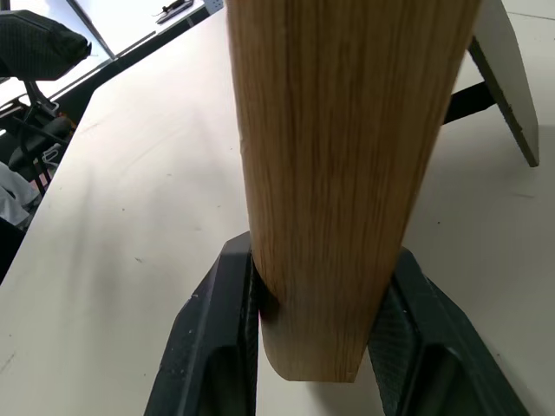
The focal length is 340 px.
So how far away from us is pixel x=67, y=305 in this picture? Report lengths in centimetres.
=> Depth: 20.4 cm.
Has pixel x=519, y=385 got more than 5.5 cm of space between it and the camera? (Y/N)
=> Y.
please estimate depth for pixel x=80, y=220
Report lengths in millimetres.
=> It's 281 mm away.
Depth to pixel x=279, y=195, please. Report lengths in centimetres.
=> I'd say 5.7 cm.
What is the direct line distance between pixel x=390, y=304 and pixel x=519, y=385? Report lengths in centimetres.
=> 5.3 cm
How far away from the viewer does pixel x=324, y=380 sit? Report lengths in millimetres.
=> 97 mm, roughly.
